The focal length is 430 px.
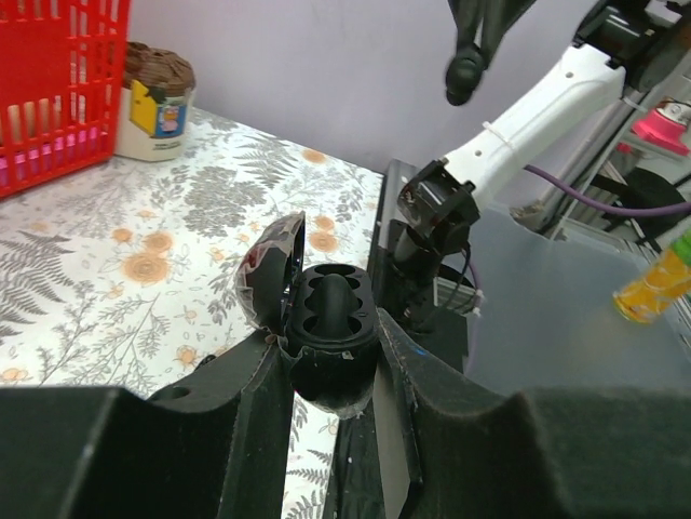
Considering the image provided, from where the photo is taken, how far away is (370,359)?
94 millimetres

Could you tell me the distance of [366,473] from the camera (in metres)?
0.06

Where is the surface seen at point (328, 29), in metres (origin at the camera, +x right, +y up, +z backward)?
(-0.013, 0.362, -0.652)

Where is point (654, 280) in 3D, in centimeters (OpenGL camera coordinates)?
(46.5, -2.5, -61.2)

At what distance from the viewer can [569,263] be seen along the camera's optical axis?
28.58 inches

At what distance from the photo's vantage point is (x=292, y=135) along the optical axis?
77.1 centimetres

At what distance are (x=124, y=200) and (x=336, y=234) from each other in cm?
26.9

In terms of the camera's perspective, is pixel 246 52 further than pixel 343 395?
Yes

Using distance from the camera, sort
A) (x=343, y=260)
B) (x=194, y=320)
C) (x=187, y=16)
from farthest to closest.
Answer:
(x=187, y=16) > (x=343, y=260) > (x=194, y=320)

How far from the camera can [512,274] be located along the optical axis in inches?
25.55

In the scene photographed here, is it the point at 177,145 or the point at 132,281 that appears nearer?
the point at 132,281

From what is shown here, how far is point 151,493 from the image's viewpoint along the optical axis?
29 millimetres

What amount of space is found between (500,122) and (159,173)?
429mm

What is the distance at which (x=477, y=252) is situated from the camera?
0.66m

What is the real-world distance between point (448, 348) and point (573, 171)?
1.396 feet

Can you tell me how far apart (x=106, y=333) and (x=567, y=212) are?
0.73 m

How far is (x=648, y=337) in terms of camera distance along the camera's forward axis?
637mm

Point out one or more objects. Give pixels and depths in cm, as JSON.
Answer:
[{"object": "open charging case", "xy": [329, 309], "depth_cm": 11.1}]
